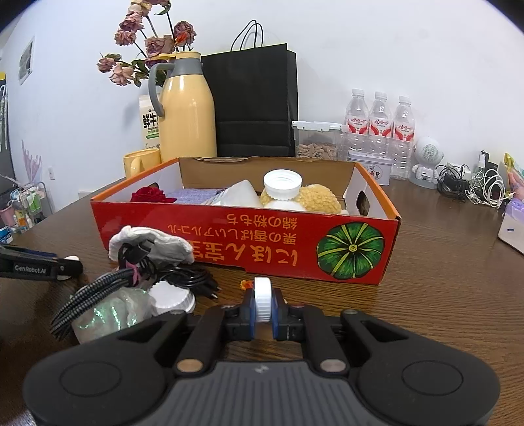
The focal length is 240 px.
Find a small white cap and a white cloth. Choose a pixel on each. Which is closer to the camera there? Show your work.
Small white cap: pixel (282, 183), depth ≈ 25.6 cm
White cloth: pixel (172, 249), depth ≈ 18.3 cm
Compare the depths: 18.3 < 25.6
Closer to the camera: white cloth
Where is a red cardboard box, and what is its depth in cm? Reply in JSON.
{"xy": [328, 247], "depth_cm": 20.3}
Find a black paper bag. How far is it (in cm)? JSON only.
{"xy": [252, 83], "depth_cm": 51.9}
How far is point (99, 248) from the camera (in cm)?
28.1
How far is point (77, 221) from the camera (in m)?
0.366
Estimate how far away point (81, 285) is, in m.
0.212
